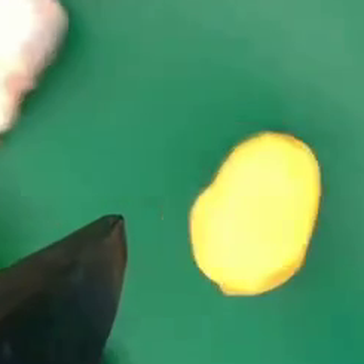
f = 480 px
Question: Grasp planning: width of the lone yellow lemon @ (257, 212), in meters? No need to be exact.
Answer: 0.05m

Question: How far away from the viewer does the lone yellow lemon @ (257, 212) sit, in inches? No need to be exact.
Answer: 8in

